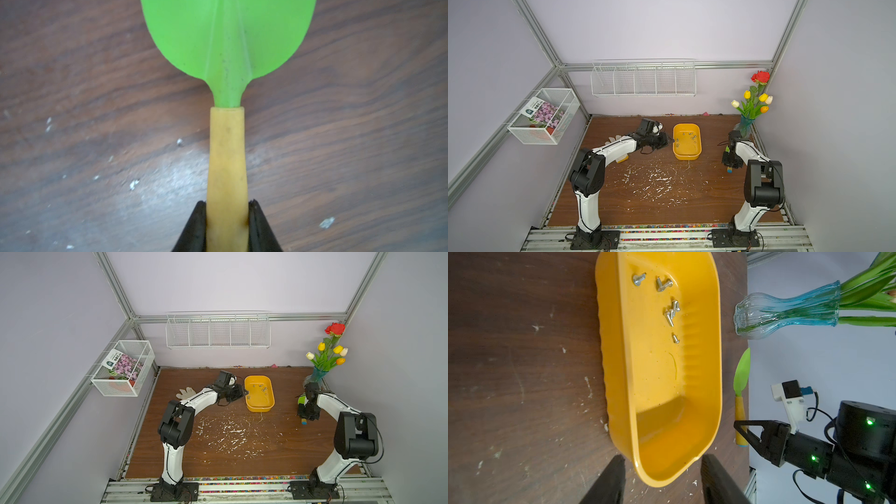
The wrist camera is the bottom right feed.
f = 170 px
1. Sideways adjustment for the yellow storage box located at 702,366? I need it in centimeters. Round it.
Right: 6 cm.
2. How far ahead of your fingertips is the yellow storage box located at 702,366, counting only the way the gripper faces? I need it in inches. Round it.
7 in.
